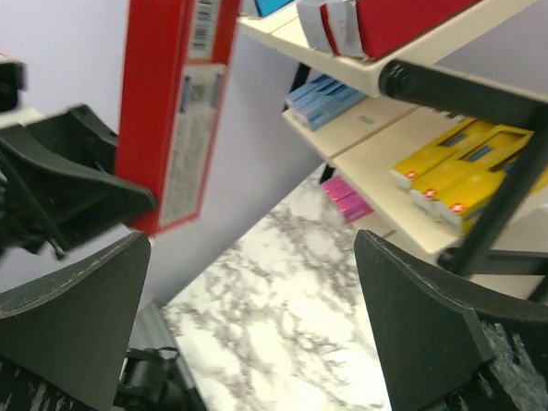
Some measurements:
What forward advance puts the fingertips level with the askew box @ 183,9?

Around 110mm.

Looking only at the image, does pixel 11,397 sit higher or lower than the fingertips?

Lower.

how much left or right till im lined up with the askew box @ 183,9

35mm left.

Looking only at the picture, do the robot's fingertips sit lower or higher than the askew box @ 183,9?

Lower.

